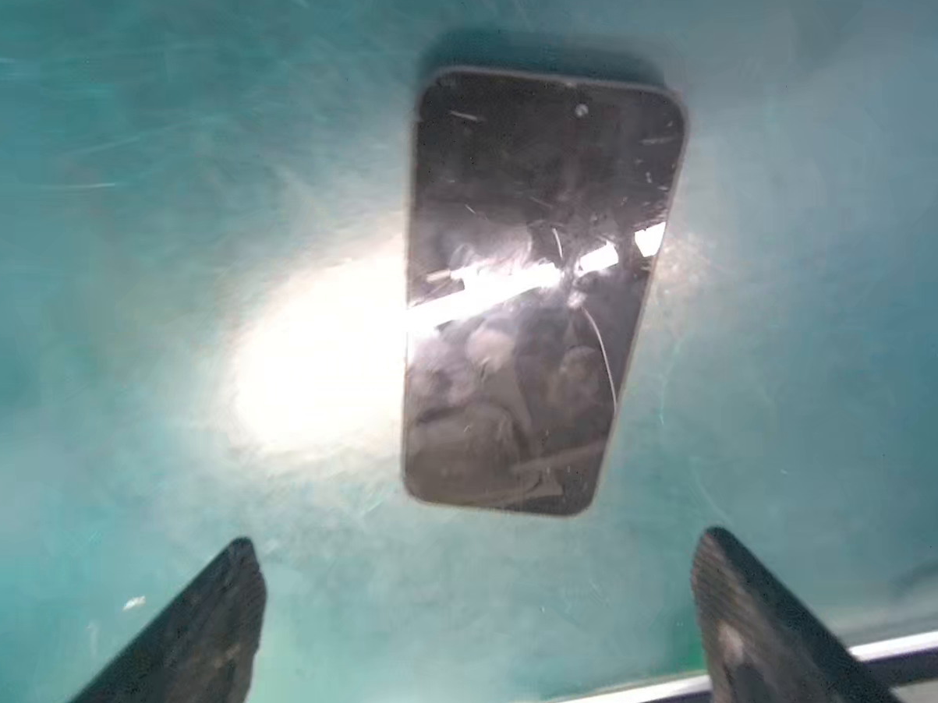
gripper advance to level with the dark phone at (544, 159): 3.2 in
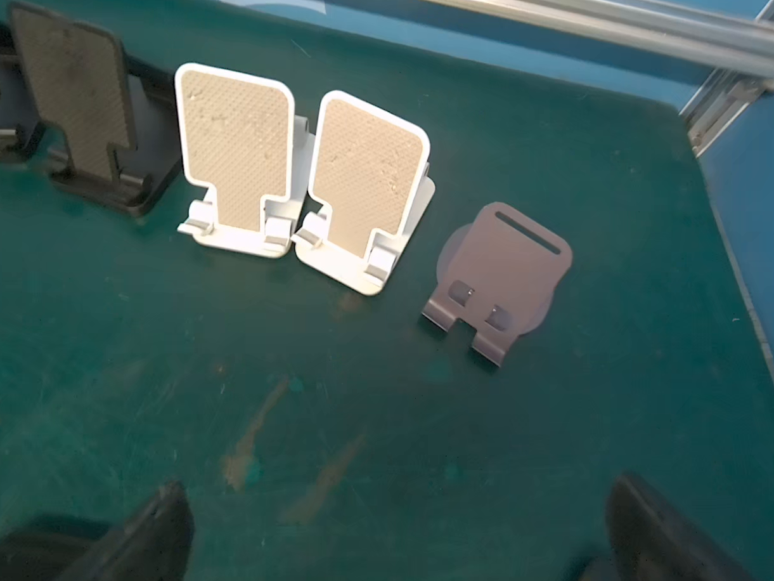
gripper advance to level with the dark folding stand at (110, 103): 8.1 in
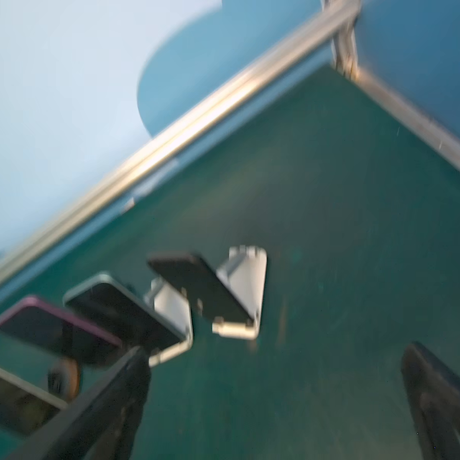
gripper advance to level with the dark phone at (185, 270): 6.4 in
